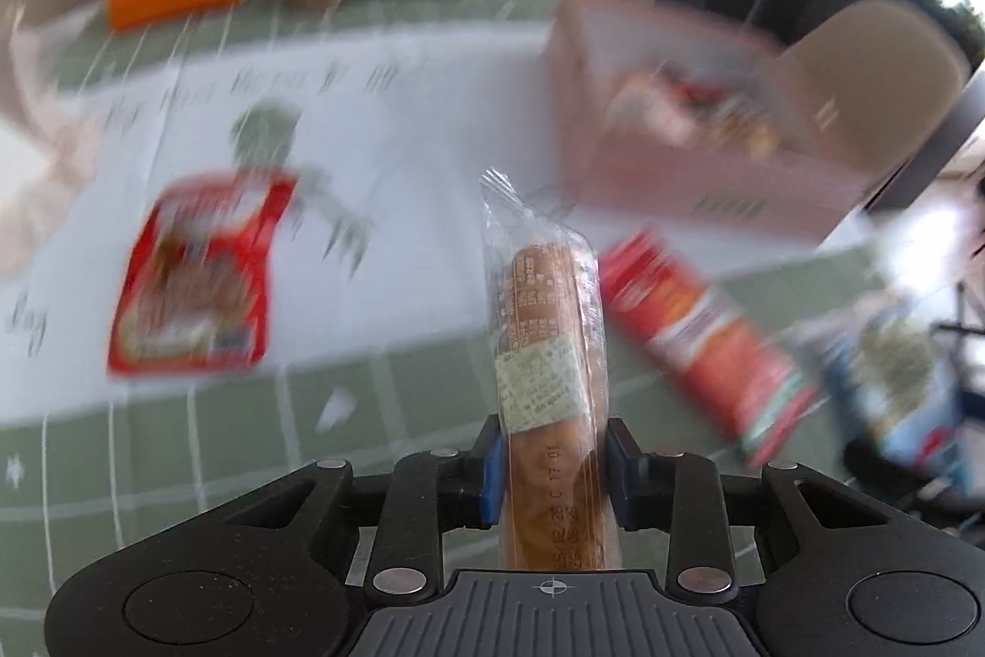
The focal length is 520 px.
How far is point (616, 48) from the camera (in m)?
0.410
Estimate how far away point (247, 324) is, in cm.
20.6
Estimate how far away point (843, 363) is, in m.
0.175
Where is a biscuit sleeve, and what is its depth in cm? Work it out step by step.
Pixel: (550, 334)
Opposite edges: (494, 374), (607, 365)
Size in pixels = sqrt((607 - 494)^2 + (374 - 365)^2) = 113 px
Actual size: about 3.2 cm
Depth = focal length * actual size / size in pixels = 520 * 3.2 / 113 = 14.7 cm
